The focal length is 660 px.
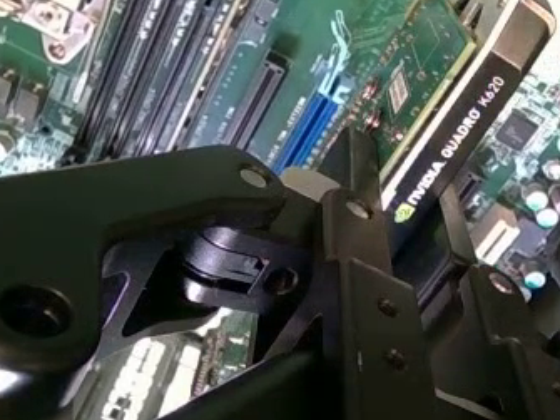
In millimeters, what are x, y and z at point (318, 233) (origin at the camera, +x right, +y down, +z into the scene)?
(7, 4, 110)

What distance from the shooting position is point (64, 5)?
0.224 meters

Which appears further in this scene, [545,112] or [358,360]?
[545,112]

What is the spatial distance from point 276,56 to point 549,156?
0.345 ft

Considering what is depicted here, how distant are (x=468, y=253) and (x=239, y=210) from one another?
5.0 cm

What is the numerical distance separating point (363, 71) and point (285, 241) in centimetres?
13.2

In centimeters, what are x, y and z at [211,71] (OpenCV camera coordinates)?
(-2.3, -4.8, 23.2)

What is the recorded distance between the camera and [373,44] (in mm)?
221

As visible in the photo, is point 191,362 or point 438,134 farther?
point 191,362

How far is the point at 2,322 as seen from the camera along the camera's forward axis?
0.067 m

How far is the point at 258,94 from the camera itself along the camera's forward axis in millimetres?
232

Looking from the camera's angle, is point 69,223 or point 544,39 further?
point 544,39

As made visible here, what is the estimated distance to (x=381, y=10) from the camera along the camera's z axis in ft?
0.706

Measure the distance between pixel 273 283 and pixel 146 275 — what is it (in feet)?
0.073

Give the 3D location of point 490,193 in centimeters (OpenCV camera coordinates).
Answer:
(8.0, -0.6, 24.4)

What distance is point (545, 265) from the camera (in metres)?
0.251

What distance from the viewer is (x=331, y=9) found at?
217 mm

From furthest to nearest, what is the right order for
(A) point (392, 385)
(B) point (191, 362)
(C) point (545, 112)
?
1. (B) point (191, 362)
2. (C) point (545, 112)
3. (A) point (392, 385)

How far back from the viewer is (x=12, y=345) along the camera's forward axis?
6.5 centimetres

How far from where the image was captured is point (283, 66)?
224 mm

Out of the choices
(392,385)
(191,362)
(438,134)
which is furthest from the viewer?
(191,362)

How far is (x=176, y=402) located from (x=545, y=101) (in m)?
0.181
